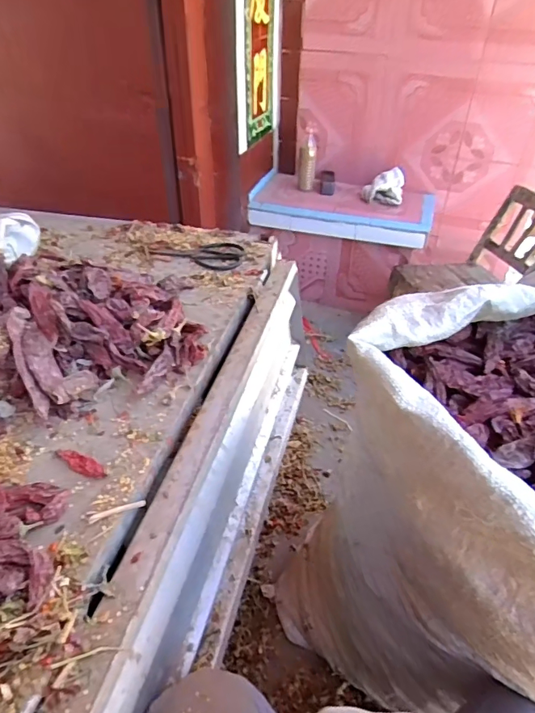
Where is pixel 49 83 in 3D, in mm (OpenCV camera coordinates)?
(-700, -877, 1527)

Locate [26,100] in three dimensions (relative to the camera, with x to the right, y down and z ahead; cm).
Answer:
(-80.6, -85.5, 158.7)

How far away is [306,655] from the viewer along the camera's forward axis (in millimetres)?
910

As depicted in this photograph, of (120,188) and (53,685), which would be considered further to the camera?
(120,188)

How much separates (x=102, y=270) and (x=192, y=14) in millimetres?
912

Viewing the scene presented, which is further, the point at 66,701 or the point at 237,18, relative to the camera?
the point at 237,18

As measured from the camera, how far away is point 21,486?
0.491 metres

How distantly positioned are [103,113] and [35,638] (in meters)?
1.556

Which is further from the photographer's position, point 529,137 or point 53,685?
point 529,137

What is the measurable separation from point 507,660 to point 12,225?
948mm

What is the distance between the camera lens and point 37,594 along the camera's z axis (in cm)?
40.2

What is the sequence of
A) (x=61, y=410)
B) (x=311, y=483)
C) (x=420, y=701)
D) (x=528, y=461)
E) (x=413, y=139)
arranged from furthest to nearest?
(x=413, y=139), (x=311, y=483), (x=420, y=701), (x=61, y=410), (x=528, y=461)

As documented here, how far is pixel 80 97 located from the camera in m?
1.523

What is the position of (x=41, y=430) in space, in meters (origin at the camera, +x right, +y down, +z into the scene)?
(-0.268, 0.088, 0.564)

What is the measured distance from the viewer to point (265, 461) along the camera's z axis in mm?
882

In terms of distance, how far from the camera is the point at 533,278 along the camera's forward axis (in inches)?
23.96

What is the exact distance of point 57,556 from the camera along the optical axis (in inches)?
17.16

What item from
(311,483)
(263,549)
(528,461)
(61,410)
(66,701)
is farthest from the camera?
(311,483)

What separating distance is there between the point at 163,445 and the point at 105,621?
19.9cm

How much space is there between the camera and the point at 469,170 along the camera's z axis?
1477 millimetres

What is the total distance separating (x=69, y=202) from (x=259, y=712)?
170.8cm

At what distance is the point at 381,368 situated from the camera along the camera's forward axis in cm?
40.9

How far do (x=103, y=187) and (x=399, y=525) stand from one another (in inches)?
59.54
